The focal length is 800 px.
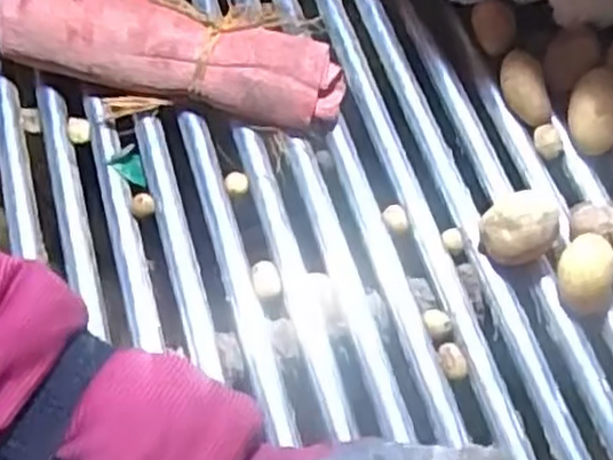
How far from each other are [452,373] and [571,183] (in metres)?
0.174

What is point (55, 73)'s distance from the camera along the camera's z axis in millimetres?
567

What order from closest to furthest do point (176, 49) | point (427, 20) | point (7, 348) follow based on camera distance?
point (7, 348) → point (176, 49) → point (427, 20)

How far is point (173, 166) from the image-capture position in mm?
551

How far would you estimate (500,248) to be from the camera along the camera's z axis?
1.643 ft

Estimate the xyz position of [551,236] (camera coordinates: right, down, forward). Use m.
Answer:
(0.153, 0.004, 0.489)

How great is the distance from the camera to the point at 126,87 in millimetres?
561

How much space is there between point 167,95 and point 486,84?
232mm

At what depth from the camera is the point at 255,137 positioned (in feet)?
1.831

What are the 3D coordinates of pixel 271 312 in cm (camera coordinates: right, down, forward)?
(-2.2, 5.2, 51.2)

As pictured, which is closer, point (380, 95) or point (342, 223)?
point (342, 223)

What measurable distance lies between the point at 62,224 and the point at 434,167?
0.834 ft

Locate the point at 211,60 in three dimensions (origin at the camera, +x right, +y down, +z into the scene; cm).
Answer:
(-6.6, -11.8, 55.4)

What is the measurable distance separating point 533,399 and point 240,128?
0.264 meters

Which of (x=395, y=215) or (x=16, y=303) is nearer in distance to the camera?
(x=16, y=303)

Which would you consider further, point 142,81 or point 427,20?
point 427,20

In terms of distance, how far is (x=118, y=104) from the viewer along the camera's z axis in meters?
0.562

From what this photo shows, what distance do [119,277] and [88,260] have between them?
25 millimetres

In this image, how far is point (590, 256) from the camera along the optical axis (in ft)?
1.578

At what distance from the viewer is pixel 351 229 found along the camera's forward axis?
54.6 cm

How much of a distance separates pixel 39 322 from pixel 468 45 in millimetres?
376

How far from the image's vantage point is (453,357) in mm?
486

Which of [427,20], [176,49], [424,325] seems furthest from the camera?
[427,20]
